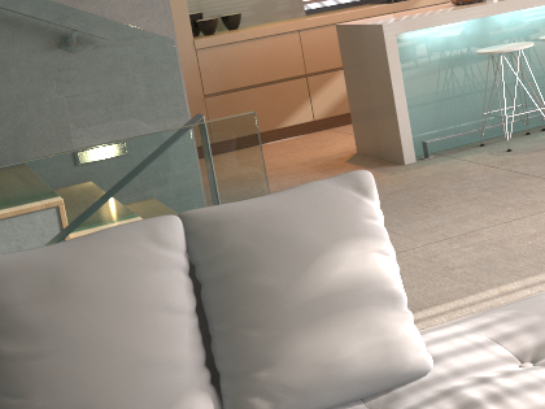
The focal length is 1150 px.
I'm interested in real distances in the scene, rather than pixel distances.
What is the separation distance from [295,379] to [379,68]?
192 inches

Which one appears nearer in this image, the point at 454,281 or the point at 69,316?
the point at 69,316

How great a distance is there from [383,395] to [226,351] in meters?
0.38

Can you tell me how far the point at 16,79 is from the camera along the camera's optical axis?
5.10 meters

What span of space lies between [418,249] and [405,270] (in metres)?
0.30

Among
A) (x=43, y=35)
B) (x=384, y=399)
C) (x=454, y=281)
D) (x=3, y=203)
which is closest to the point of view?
(x=384, y=399)

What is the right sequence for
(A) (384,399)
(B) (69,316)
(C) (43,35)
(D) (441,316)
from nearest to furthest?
1. (B) (69,316)
2. (A) (384,399)
3. (D) (441,316)
4. (C) (43,35)

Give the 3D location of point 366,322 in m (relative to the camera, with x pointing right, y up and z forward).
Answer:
(0.21, -0.26, 2.59)

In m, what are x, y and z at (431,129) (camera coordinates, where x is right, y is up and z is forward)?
(1.03, 0.48, 7.41)

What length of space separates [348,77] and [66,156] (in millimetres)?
4847

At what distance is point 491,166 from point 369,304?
13.9ft

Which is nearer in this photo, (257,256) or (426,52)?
(257,256)

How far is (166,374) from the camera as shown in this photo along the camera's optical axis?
249 centimetres

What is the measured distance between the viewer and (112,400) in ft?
8.01

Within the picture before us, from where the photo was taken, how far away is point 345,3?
987 cm

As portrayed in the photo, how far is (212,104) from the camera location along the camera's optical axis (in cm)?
887

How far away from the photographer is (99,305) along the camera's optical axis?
246cm

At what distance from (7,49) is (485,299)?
232 cm

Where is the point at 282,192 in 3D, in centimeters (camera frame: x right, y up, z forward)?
(2, 3, 267)

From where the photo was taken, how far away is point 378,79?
23.9 ft

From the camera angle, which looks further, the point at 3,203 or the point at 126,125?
the point at 126,125

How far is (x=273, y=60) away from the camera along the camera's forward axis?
8969 millimetres

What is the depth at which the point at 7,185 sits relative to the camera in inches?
121
